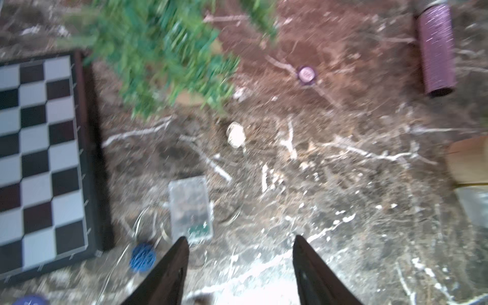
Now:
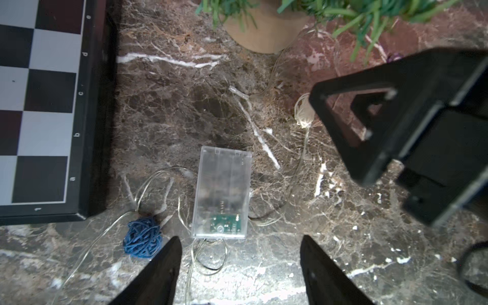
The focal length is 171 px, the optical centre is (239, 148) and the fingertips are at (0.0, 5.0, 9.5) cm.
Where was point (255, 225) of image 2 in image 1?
[222, 226]
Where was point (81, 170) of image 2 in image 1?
[93, 223]
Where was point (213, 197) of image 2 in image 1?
[187, 215]
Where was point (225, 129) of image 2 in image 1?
[185, 165]
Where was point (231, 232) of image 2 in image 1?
[200, 236]
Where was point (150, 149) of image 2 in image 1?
[136, 196]
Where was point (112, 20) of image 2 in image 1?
[93, 121]
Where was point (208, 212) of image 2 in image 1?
[184, 227]
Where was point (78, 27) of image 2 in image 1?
[73, 135]
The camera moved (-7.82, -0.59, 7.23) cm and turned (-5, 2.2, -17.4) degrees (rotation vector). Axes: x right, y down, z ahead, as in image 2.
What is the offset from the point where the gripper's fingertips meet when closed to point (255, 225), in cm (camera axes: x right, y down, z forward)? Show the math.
Same point in image 1: (222, 226)
Lens distortion: small
Corrected for the turn = (222, 226) rotated by (5, -2.2, 17.4) degrees = (196, 200)
Parallax in x = 196 − 255 = -59 px
Pixels from centre = 196 − 239 = -43 px
Depth = (focal length × move right − pixels from centre × move ahead) ÷ parallax = (171 × (-7.82) − (-43) × 7.23) ÷ (-59) = (-1337.22 − (-310.89)) ÷ (-59) = -1026.33 ÷ (-59) = 17.4 cm
Right of the camera ≈ 1.6 cm
Down from the camera ≈ 7.4 cm
From the fingertips = (right, down, depth) − fingertips = (1.6, 7.4, 17.4) − (0.0, 5.0, 9.5) = (1.6, 2.4, 7.9) cm
Between the fingers? no
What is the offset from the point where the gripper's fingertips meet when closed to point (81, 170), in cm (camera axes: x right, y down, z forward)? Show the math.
Same point in image 1: (93, 223)
Lens distortion: small
Corrected for the turn = (93, 223) rotated by (5, -2.2, 17.4) degrees = (71, 160)
Parallax in x = 71 − 81 = -10 px
Pixels from centre = 71 − 239 = -168 px
Depth = (focal length × move right − pixels from centre × move ahead) ÷ parallax = (171 × (-7.82) − (-168) × 7.23) ÷ (-10) = (-1337.22 − (-1214.64)) ÷ (-10) = -122.58 ÷ (-10) = 12.3 cm
Right of the camera = (x − centre x) × depth ÷ focal length = (81 − 239) × 12.3 ÷ 171 = -11.4 cm
Down from the camera = (y − centre y) × depth ÷ focal length = (170 − 148) × 12.3 ÷ 171 = 1.6 cm
From the fingertips = (right, down, depth) − fingertips = (-11.4, 1.6, 12.3) − (0.0, 5.0, 9.5) = (-11.4, -3.4, 2.8) cm
Between the fingers? no
